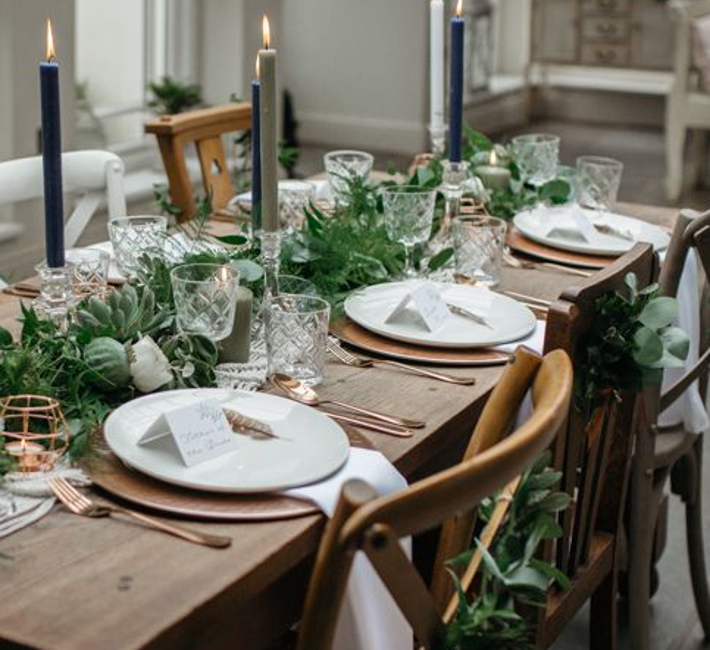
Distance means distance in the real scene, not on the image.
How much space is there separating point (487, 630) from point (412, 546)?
872 mm

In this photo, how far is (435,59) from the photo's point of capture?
260 centimetres

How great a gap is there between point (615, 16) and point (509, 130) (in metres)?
0.85

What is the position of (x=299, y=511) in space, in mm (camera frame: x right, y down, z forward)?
(-58, 194, 1524)

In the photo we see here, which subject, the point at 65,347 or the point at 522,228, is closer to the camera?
the point at 65,347

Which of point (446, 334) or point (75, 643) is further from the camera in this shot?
point (446, 334)

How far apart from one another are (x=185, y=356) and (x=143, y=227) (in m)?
0.37

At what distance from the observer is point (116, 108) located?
5.46 meters

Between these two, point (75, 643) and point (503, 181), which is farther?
point (503, 181)

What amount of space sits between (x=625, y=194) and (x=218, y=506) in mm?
5533

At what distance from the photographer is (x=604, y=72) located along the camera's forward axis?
8999 millimetres

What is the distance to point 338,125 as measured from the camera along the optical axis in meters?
7.63

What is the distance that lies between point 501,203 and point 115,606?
68.5 inches

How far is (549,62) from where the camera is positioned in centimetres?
847

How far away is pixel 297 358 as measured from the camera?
1931mm

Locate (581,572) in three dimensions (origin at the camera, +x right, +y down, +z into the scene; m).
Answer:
(0.32, 0.35, 2.04)

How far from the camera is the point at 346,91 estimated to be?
7.57 m

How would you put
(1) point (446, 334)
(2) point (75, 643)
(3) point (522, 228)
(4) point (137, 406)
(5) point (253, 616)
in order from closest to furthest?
(2) point (75, 643)
(5) point (253, 616)
(4) point (137, 406)
(1) point (446, 334)
(3) point (522, 228)

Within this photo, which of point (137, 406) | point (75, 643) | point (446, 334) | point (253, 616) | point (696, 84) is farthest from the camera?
point (696, 84)

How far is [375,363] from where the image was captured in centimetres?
206

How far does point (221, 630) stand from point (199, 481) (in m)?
0.19

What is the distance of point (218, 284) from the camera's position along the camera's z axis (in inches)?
72.7

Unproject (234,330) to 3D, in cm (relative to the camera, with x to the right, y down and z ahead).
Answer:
(-16, 1, 193)
